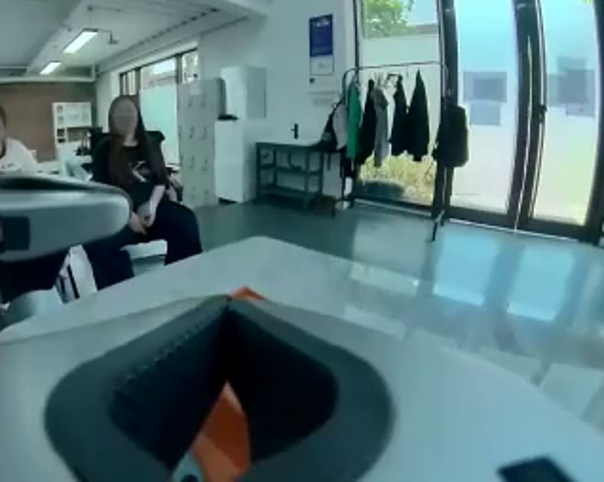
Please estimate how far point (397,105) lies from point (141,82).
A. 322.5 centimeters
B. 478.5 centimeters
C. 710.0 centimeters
B
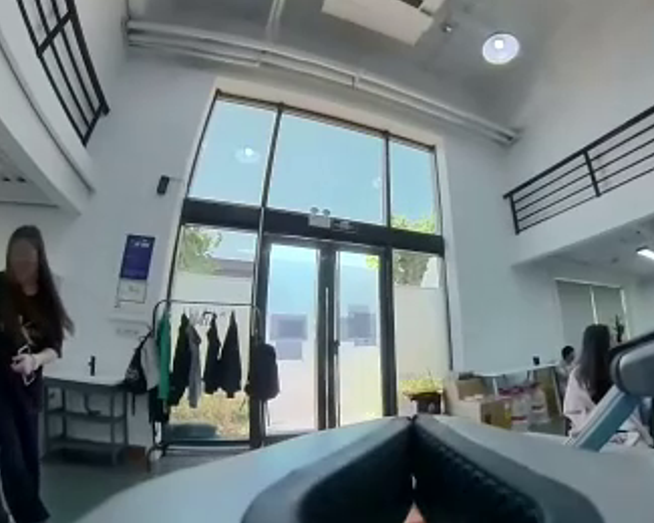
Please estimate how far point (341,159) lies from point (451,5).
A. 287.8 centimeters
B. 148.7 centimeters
A
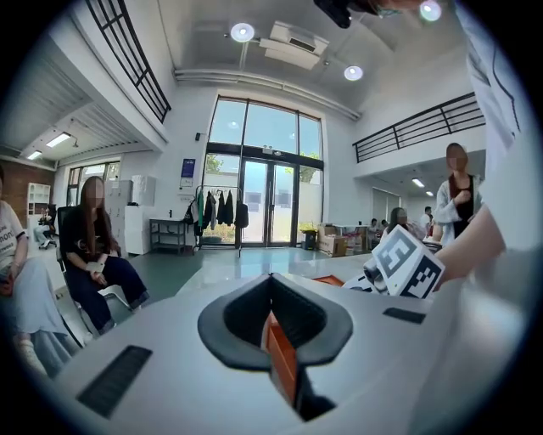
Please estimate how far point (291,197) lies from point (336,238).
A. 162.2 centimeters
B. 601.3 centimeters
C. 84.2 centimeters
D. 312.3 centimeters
A
